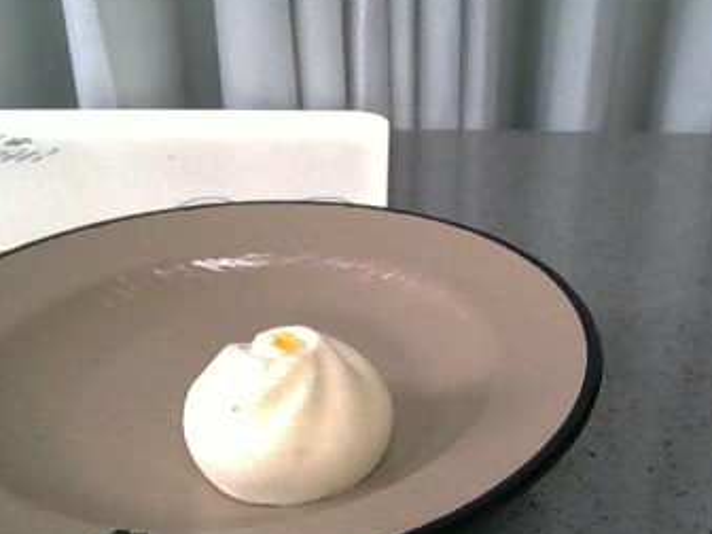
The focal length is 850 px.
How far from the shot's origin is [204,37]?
0.685 metres

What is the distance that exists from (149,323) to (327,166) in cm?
28.3

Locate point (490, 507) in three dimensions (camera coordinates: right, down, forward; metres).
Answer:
(0.030, 0.054, 0.183)

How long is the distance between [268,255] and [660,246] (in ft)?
0.738

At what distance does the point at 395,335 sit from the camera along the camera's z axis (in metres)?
0.304

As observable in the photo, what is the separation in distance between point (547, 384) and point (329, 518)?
7.8 centimetres

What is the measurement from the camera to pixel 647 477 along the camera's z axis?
26.6 centimetres

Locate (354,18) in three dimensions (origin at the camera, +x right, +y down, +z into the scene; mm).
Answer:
(0, -179, 638)

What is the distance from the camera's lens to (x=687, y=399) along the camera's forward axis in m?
0.310

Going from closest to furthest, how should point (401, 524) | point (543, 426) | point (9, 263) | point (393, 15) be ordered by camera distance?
point (401, 524) < point (543, 426) < point (9, 263) < point (393, 15)

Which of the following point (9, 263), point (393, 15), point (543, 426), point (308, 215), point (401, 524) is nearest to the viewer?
point (401, 524)

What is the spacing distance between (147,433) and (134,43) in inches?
18.32

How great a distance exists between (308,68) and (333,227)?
0.339 metres

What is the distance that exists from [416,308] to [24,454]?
141mm

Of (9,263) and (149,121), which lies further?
(149,121)

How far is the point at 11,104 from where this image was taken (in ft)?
2.333

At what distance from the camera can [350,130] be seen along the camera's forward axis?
634 mm

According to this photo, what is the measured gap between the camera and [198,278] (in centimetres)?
33.7

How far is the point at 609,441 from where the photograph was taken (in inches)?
11.20

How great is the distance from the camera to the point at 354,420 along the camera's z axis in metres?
0.221

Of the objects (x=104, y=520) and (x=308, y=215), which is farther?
(x=308, y=215)

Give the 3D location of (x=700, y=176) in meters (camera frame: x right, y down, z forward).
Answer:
(0.233, -0.061, 0.568)

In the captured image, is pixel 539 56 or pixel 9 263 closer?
pixel 9 263
